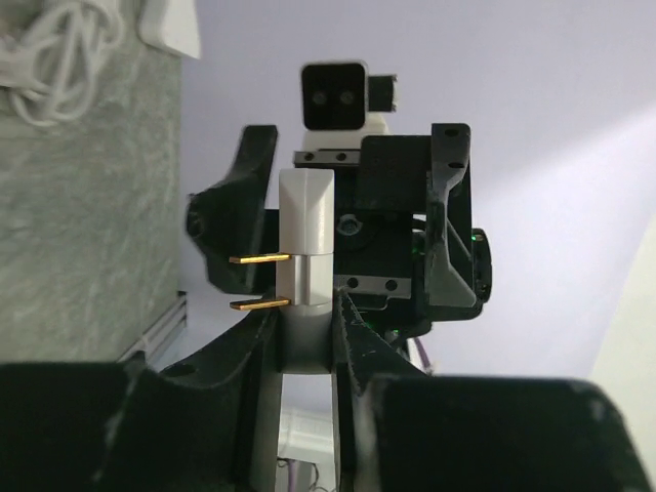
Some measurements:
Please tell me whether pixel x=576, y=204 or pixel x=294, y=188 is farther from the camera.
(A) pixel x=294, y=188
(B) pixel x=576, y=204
(B)
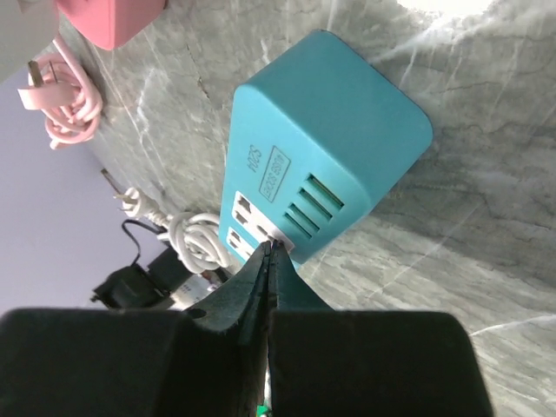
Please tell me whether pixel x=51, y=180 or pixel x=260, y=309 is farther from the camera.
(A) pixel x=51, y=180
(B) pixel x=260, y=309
(A)
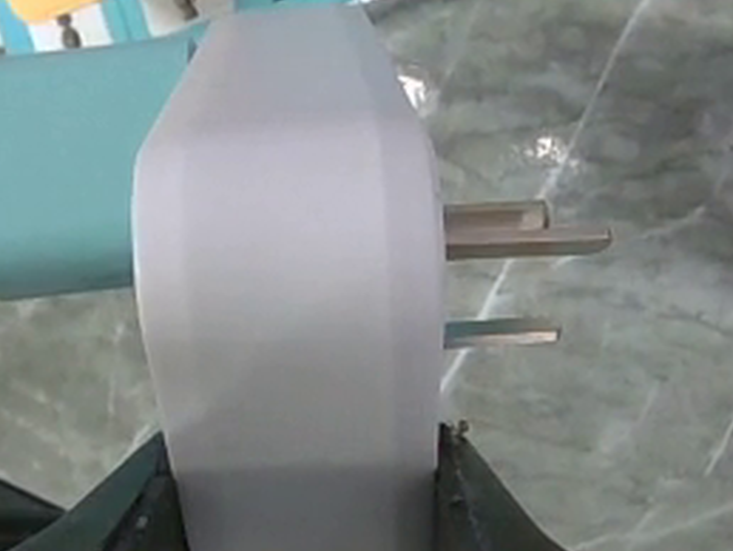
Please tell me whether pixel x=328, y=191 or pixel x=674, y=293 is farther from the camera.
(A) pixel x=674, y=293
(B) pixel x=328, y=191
(A)
